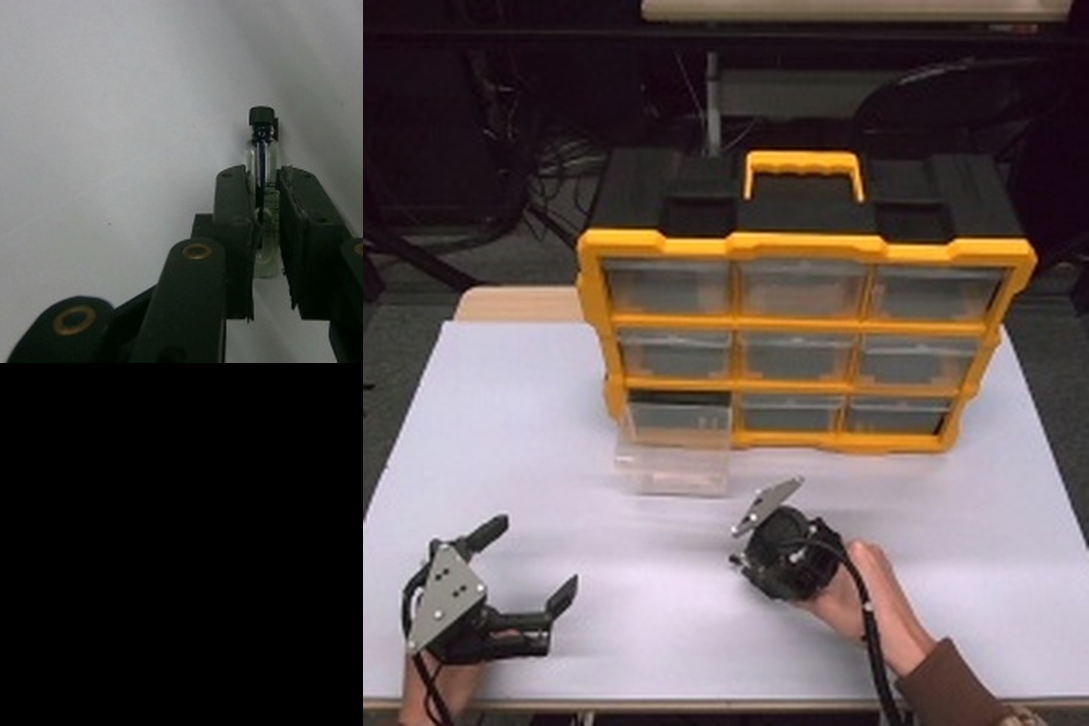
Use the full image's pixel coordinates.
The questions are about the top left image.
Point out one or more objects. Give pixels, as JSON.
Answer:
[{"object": "small glass vial", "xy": [261, 153]}]

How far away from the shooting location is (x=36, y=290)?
11.8 cm

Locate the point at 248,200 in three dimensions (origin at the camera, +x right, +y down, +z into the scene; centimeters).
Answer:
(1.6, 0.4, 8.1)

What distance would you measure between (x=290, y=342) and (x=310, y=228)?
0.052 m

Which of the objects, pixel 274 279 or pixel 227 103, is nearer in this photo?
pixel 274 279

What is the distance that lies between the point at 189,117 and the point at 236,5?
0.047 m

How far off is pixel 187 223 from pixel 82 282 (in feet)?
0.123

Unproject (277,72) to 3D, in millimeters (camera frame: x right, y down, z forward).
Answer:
(34, -39, 121)

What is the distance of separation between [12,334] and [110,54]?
3.80 inches

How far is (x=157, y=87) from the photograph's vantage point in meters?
0.126

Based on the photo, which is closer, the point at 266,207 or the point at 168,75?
the point at 266,207

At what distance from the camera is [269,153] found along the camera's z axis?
0.293 ft

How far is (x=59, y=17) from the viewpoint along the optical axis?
13.7cm

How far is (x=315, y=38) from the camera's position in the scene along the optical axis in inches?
4.78

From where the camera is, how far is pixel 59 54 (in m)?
0.133

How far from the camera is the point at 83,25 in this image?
13.4 centimetres

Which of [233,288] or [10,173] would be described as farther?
[10,173]

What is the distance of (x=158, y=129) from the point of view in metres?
0.123
